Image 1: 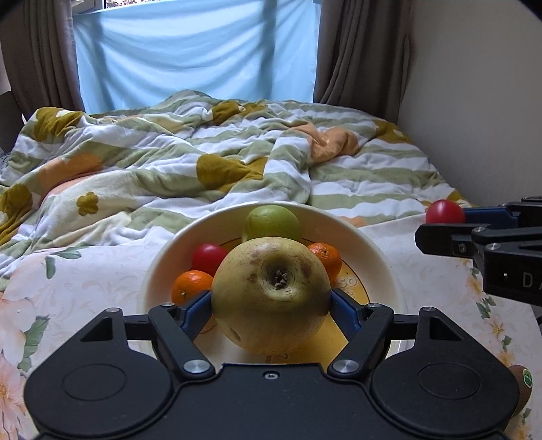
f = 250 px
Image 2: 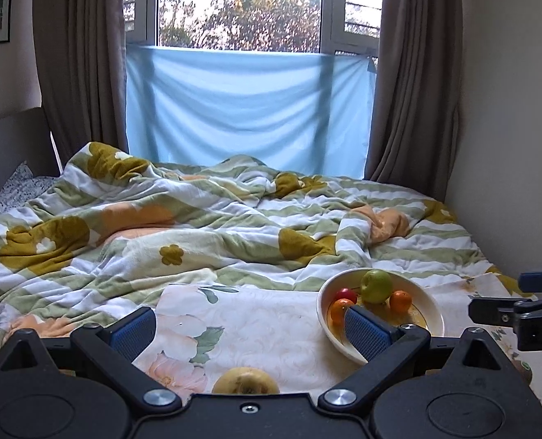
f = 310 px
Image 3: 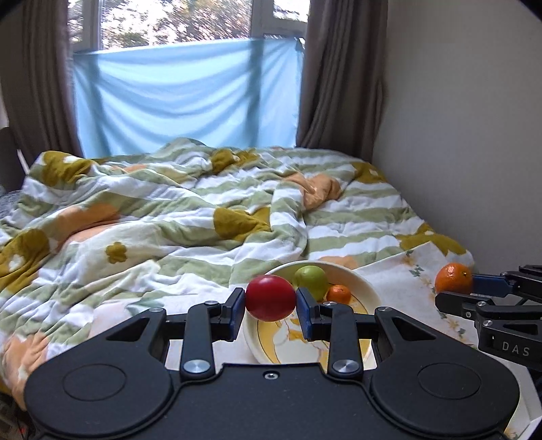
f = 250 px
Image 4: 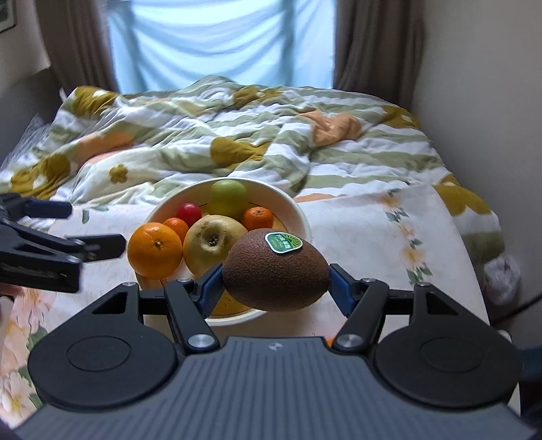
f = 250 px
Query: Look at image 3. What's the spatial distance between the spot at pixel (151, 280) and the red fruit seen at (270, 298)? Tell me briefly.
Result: Roughly 0.54 m in a straight line.
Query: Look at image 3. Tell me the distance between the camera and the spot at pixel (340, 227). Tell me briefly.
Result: 0.80 m from the camera.
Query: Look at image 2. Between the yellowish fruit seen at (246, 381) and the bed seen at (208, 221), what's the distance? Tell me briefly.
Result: Best guess: 0.72 m.
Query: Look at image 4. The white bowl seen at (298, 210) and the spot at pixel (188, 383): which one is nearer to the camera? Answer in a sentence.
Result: The spot at pixel (188, 383) is closer.
